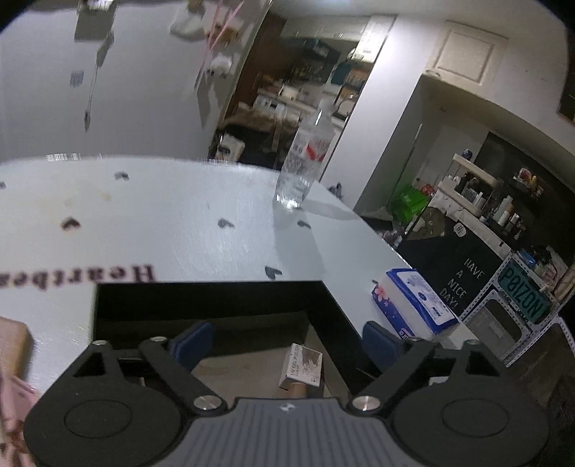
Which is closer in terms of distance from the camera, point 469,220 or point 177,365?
point 177,365

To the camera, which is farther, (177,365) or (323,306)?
(323,306)

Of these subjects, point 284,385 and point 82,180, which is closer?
point 284,385

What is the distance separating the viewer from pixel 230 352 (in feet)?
0.733

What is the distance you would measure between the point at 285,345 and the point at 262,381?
48 mm

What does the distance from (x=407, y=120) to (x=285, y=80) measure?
6.786 ft

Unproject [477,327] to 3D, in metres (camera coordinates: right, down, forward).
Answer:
(0.982, 0.334, 1.108)

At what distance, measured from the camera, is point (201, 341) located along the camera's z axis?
121 mm

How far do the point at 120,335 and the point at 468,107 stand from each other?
76.18 inches

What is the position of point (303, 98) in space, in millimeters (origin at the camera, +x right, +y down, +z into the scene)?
(160, -1691, 2416)

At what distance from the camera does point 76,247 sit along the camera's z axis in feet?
0.775

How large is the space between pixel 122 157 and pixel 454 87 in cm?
161.8

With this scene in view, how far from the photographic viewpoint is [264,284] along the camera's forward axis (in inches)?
8.63

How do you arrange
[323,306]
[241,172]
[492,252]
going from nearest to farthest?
[323,306], [241,172], [492,252]

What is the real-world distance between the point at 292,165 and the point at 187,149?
750mm

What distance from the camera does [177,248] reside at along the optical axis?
30.6 centimetres

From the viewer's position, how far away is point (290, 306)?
0.833 feet

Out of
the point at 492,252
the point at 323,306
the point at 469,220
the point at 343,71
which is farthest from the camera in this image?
the point at 343,71

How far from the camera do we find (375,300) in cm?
37.4

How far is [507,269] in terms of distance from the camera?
99.9 centimetres

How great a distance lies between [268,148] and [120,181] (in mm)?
850

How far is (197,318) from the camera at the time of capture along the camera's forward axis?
21.0 centimetres

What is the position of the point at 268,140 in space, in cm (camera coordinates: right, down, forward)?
(-8.3, -53.1, 109.0)
